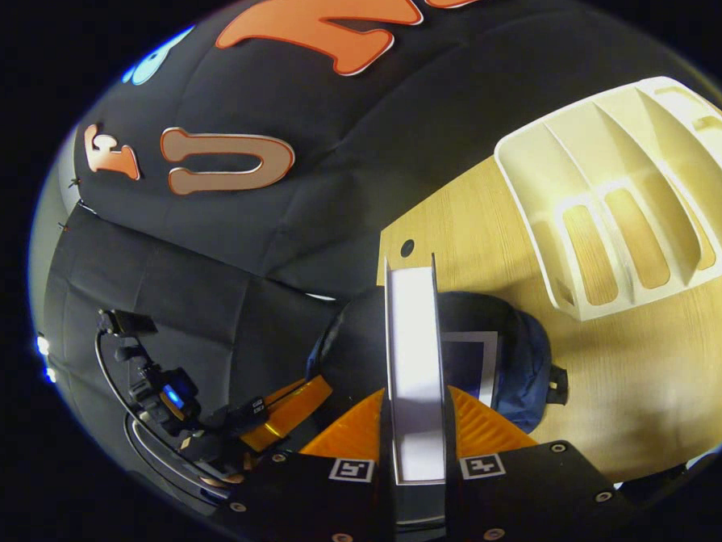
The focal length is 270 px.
Quick one: depth of the point at column 347, row 219 (cm)? Reply in plain English.
74.7 centimetres.
How far is the open bag @ column 518, row 362 from where the picture was taken (cm)? Reply in plain English.
Its depth is about 29.0 centimetres.
What's the depth to the point at column 466, row 337 (cm)? Reply in plain English.
35.9 centimetres, roughly.
how far past the point at column 398, row 308 is the point at column 282, row 96, depth-wise
(in cm) Reply in plain English.
18.2 centimetres.
Of the two, the point at column 582, row 441 and the point at column 548, row 102, which one is farther back? Reply in plain English.
The point at column 548, row 102 is more distant.
